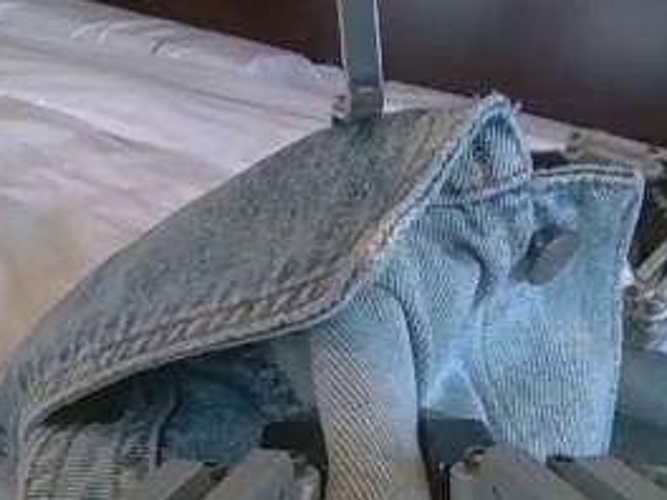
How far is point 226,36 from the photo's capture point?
2.064m

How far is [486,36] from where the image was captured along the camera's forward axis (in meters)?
2.029

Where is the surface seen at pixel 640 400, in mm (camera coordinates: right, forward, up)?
(159, 524, -78)

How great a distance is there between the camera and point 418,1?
2.057m

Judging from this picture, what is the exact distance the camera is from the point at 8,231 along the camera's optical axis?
0.720 metres

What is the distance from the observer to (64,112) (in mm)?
1135

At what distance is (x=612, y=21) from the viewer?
1.946 metres

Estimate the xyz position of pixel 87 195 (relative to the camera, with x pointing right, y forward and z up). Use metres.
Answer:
(-0.217, 0.874, 0.048)

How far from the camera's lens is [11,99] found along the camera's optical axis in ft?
3.819

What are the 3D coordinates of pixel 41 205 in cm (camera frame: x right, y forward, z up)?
(-24.4, 82.9, 3.7)

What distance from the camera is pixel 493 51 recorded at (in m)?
2.030

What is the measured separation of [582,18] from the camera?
1.963 metres
